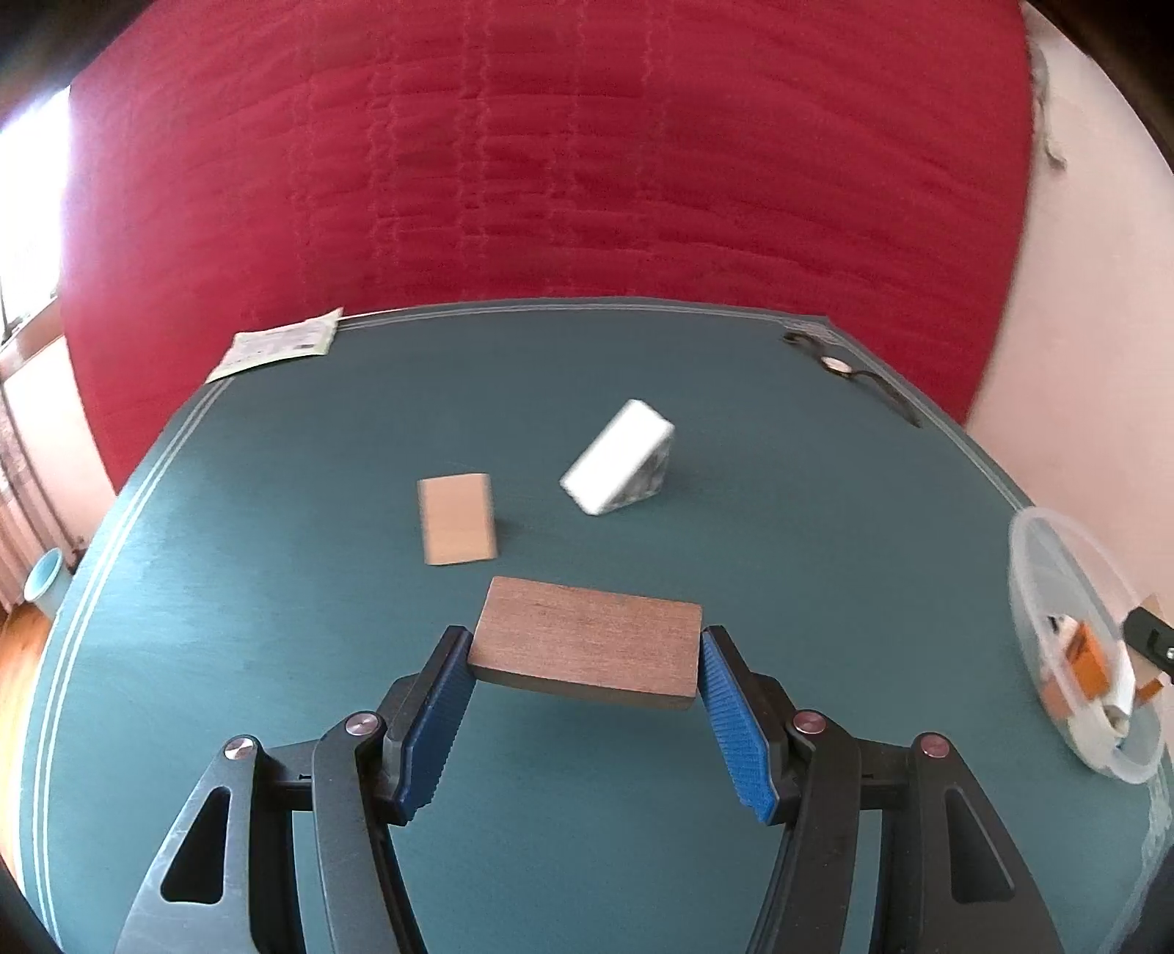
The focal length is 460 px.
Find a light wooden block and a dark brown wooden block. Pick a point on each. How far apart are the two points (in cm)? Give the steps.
Light wooden block: at (457, 519), depth ≈ 19.7 cm
Dark brown wooden block: at (587, 642), depth ≈ 11.4 cm
Offset in the image plane ≈ 6.6 cm
Depth offset = 19.7 - 11.4 = 8.3 cm
Distance = sqrt(offset in the image plane^2 + depth offset^2) = sqrt(6.6^2 + 8.3^2) = 10.6 cm
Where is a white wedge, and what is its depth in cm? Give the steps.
Location: (618, 457)
Opposite edges: (584, 512), (665, 419)
Size in the image = sqrt((665 - 584)^2 + (512 - 419)^2) = 123 px
Real size ≈ 6.1 cm
Distance = focal length * real size / size in the image = 460 * 6.1 / 123 = 22.8 cm
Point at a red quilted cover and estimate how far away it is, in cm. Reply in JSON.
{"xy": [550, 147], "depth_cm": 37.0}
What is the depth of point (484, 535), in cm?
19.8
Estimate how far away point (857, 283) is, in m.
0.52
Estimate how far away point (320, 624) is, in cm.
16.8
